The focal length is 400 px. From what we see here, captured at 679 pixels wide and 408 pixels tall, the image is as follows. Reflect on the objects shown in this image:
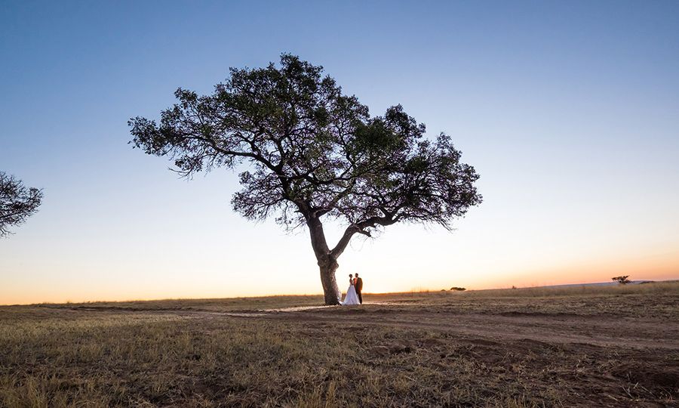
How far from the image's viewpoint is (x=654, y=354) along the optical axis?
24.0 ft

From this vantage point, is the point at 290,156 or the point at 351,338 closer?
the point at 351,338

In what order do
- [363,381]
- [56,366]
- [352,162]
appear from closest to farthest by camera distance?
[363,381] < [56,366] < [352,162]

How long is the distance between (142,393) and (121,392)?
27 centimetres

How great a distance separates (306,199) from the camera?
24188mm

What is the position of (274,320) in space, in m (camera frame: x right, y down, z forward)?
(-2.29, 4.09, 14.16)

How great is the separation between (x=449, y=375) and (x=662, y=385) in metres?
2.73

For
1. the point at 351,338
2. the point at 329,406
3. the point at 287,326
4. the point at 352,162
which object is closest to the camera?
the point at 329,406

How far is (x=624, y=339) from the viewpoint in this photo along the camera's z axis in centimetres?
936

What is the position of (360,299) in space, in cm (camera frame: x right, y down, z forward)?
(129, 592, 2503)

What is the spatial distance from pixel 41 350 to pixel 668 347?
40.7ft

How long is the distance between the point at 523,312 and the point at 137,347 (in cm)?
1340

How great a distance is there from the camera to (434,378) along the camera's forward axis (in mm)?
5855

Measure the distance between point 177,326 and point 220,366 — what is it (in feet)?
19.3

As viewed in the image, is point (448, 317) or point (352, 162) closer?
point (448, 317)

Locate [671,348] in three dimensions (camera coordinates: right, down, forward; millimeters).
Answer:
(6630, 2889, 8062)

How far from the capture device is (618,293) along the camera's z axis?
24344 millimetres

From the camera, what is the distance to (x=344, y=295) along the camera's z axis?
30203 millimetres

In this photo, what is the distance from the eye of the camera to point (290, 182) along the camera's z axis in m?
24.1

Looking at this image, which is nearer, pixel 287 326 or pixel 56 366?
pixel 56 366

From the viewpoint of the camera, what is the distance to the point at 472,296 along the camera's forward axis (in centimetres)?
2931

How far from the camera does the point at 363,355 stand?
736 cm

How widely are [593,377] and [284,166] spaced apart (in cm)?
1992
